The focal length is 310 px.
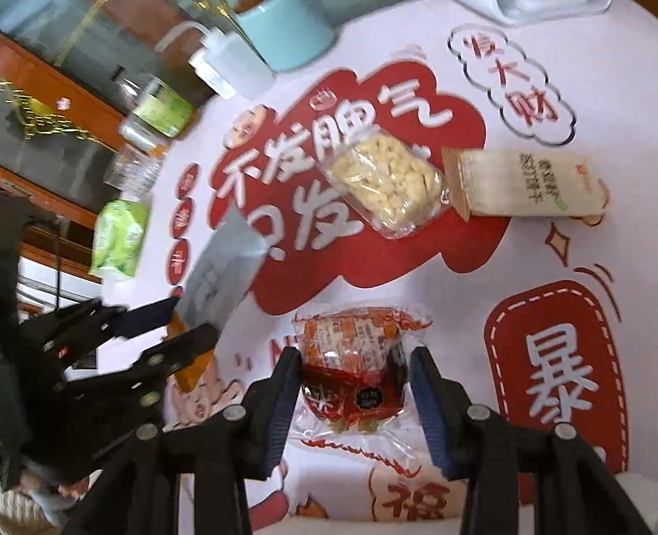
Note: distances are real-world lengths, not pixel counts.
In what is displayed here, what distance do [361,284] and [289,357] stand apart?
129 mm

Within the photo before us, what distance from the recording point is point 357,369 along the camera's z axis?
0.369 ft

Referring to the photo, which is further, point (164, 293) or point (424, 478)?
point (164, 293)

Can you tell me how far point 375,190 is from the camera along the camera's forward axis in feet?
0.707

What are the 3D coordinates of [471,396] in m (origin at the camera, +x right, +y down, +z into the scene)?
(0.093, 0.086, 0.172)

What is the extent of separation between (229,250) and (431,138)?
0.193 meters

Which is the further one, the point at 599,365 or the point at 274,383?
the point at 599,365

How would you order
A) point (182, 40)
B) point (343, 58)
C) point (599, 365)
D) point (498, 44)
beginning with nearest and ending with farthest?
point (599, 365) < point (498, 44) < point (343, 58) < point (182, 40)

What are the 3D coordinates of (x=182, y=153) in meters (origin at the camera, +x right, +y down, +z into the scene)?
(-0.256, -0.197, 0.456)

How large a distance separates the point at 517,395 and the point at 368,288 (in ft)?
0.443

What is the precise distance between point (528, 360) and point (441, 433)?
0.444ft

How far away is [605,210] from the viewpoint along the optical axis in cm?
15.5

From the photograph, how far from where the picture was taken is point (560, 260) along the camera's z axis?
6.56 inches

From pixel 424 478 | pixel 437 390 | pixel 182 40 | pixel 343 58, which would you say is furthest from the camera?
pixel 182 40

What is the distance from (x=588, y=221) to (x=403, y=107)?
201 mm

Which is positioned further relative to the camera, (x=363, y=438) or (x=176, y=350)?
(x=363, y=438)

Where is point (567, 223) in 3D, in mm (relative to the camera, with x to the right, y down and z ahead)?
(172, -34, 169)

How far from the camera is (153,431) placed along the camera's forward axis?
68 millimetres

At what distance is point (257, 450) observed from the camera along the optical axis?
0.223ft

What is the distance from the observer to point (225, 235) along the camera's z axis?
0.197 meters

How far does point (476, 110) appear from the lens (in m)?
0.228

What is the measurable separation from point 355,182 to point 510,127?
14.7cm

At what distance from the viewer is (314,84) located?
0.344m
